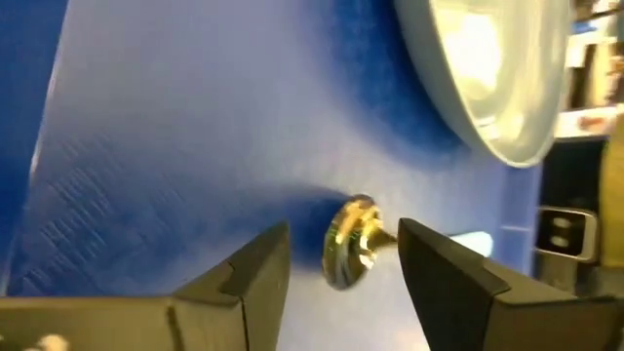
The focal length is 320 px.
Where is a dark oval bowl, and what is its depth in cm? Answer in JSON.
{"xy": [350, 245], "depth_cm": 13.0}
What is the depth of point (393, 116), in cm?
17.2
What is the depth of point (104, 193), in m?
0.091
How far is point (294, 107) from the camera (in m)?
0.131
